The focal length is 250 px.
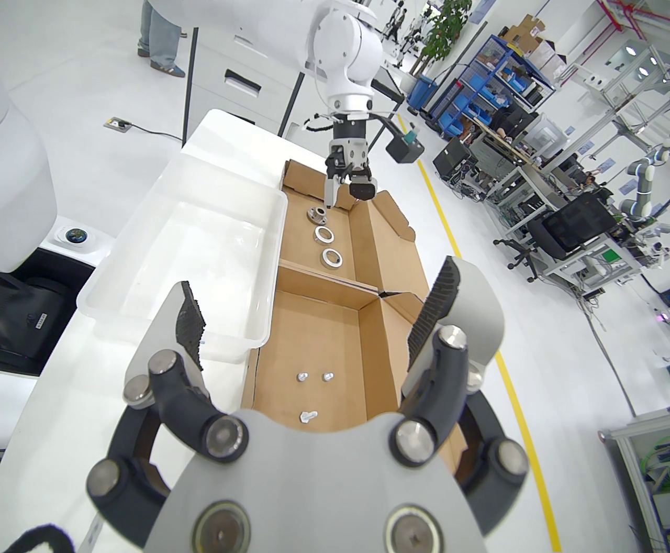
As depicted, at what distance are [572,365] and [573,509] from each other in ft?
4.51

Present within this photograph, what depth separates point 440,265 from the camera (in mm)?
2237

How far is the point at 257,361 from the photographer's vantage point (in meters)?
0.37

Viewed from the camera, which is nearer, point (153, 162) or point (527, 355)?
point (153, 162)

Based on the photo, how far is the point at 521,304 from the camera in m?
2.50

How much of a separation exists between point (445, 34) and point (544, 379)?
6443mm

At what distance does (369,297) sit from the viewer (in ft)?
1.60

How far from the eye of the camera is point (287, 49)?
0.39 metres

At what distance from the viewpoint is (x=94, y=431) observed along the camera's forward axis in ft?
0.84

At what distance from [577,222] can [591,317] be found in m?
1.51

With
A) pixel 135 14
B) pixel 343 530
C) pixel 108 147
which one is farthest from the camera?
pixel 135 14

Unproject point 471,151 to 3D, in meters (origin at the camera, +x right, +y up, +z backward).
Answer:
(2.219, 1.736, -3.637)

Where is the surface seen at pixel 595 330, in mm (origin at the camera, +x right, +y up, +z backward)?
(3613, -831, -3033)

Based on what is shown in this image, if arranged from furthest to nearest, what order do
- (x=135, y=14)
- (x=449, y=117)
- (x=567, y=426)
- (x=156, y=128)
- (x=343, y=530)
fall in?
(x=449, y=117), (x=135, y=14), (x=567, y=426), (x=156, y=128), (x=343, y=530)

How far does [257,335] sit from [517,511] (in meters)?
1.93

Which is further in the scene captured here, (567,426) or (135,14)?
(135,14)

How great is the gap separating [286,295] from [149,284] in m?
0.21

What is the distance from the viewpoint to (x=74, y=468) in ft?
0.77

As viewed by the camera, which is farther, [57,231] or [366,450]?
[57,231]

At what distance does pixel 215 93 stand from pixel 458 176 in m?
3.64

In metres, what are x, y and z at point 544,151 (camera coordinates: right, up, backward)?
(3.420, 1.788, -3.636)

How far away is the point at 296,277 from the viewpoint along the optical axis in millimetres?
440

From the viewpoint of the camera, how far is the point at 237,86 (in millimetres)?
913
